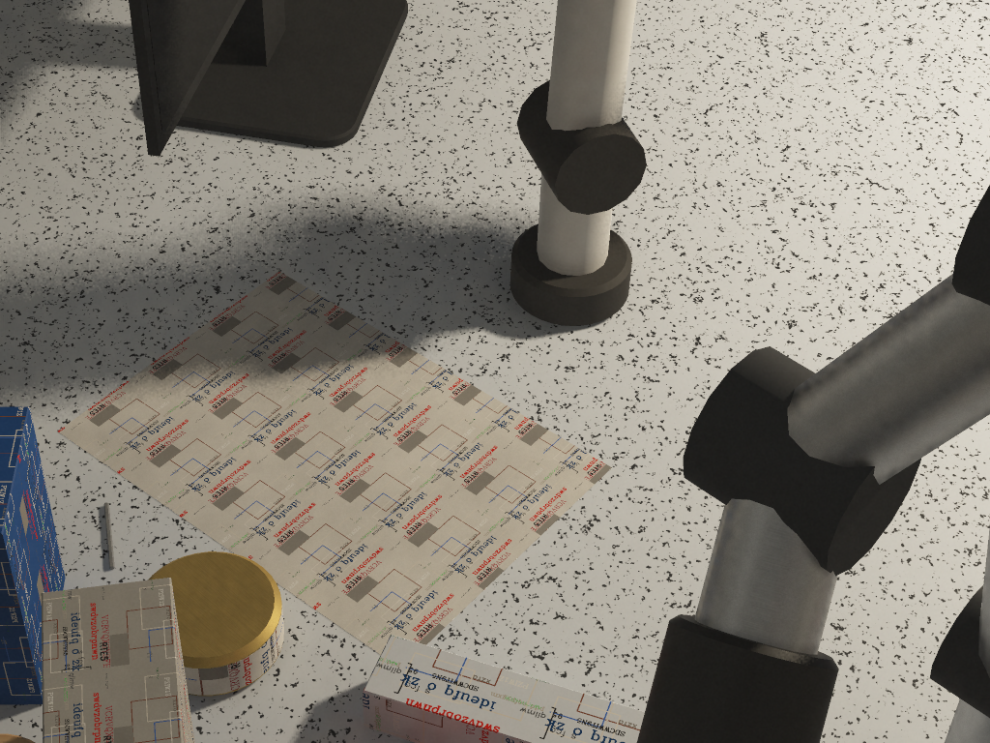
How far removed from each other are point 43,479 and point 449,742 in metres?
0.28

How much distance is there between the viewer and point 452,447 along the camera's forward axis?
119.6cm

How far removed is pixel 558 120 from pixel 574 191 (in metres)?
0.05

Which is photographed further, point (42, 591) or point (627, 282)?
point (627, 282)

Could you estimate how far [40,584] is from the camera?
3.386 ft

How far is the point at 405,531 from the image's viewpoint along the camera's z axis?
44.99 inches

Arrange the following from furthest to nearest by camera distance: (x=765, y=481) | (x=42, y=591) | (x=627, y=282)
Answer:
(x=627, y=282)
(x=42, y=591)
(x=765, y=481)

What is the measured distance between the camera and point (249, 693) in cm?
105.2

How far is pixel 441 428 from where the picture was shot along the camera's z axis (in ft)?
3.96

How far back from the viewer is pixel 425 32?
153.9 centimetres

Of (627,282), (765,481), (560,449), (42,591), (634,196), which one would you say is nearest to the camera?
(765,481)

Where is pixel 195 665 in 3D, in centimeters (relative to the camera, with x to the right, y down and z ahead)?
(-16.8, 16.5, 102.6)

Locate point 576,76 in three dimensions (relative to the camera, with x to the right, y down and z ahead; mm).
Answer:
(52, -187, 1156)

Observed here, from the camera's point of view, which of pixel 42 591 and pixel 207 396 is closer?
pixel 42 591

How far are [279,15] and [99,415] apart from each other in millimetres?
439

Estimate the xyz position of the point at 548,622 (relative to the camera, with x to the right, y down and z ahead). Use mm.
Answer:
(32, 151, 1095)

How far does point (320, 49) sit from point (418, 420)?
422 millimetres

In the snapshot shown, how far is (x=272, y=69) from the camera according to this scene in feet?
4.85

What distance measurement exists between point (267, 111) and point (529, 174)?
21.5cm

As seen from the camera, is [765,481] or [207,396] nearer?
[765,481]

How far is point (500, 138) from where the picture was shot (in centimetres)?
143.7

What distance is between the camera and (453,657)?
1032 millimetres

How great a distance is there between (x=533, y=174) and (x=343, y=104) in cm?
16.6
